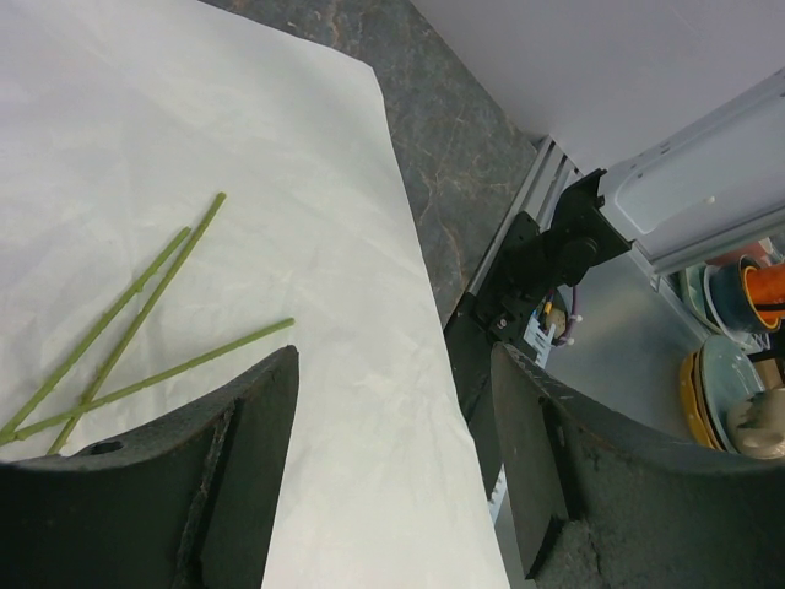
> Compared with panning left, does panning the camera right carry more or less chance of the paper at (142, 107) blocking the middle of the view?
less
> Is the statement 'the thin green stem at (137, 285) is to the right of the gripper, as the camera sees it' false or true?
false
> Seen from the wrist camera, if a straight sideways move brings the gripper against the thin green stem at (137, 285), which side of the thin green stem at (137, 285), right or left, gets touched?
right
